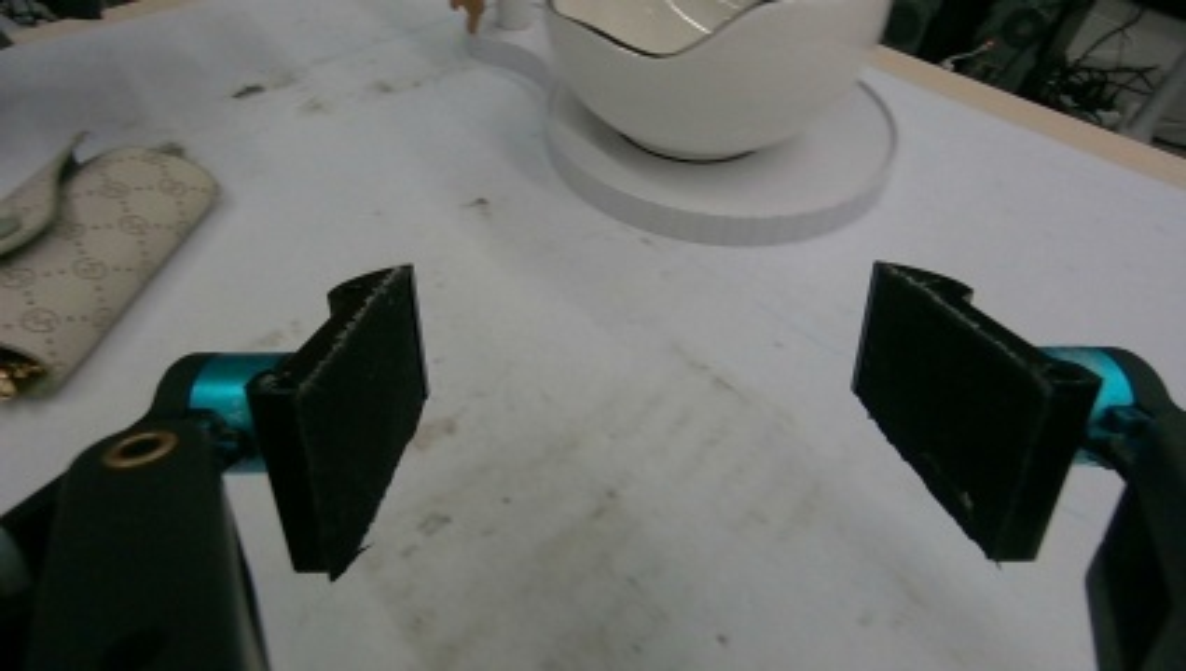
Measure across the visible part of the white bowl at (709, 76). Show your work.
Physical size ≈ 11.3 cm
Opposite edges: (563, 79), (854, 79)
Size in pixels = 854 - 563 = 291 px
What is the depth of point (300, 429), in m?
0.072
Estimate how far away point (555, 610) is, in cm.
15.1
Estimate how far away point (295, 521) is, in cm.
7.6
